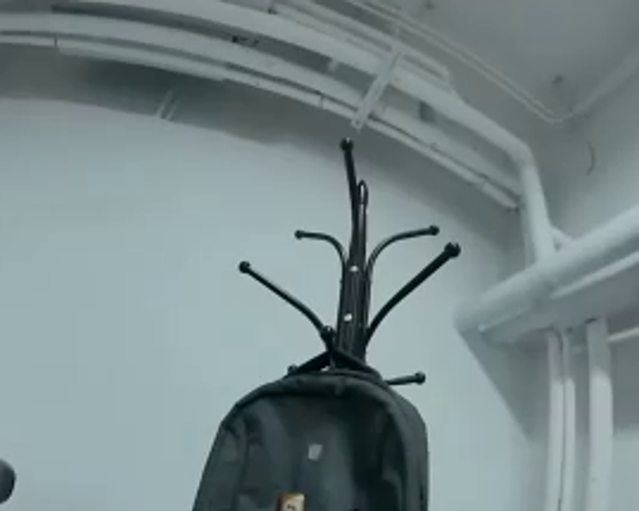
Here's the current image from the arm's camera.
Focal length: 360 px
<question>The spot at pixel (319, 62) is how far from the camera?</question>
<answer>1.64 metres</answer>
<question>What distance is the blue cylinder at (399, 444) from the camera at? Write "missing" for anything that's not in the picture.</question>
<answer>missing</answer>
<question>Give the pixel coordinates of the backpack. Write "missing" for anything that's not in the picture.</question>
<answer>(312, 478)</answer>
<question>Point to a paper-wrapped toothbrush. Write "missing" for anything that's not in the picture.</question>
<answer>missing</answer>
<question>how far away is the spot at pixel (447, 276) from the spot at pixel (511, 96)</question>
<answer>0.98 metres</answer>
